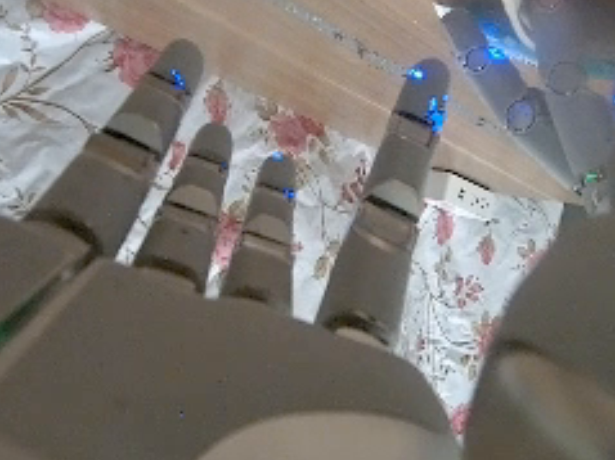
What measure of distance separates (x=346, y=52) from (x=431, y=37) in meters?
0.092

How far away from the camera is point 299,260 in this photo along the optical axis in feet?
2.352

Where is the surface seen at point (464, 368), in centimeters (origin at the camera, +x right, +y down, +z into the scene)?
(26.6, 21.2, 99.4)

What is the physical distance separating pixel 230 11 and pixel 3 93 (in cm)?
23.8

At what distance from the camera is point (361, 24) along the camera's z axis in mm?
385

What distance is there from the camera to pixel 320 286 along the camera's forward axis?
0.735 metres

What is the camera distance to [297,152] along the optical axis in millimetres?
719

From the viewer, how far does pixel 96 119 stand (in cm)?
56.7

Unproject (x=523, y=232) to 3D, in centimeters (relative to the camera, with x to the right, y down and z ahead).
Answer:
(39.2, 0.0, 104.0)

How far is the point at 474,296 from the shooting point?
1007mm

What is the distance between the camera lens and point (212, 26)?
0.476 metres

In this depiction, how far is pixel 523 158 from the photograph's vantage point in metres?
0.646

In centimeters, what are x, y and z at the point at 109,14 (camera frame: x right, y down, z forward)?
(-18.2, -18.5, 51.8)

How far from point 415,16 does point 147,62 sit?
340 millimetres

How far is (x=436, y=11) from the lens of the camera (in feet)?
1.100
